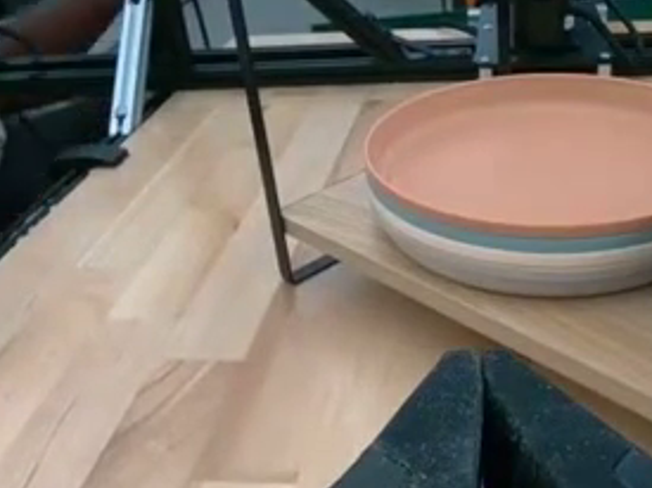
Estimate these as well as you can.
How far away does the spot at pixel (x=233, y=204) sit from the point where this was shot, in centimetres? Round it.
55 cm.
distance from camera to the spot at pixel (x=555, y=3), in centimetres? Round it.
66 cm.
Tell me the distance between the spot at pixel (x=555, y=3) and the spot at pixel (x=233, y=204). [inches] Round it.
14 in.
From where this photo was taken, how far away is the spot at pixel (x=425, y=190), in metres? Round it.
0.39 m.
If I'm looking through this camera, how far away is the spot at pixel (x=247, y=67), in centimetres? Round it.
40 cm.
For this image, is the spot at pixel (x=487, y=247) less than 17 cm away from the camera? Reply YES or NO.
NO.
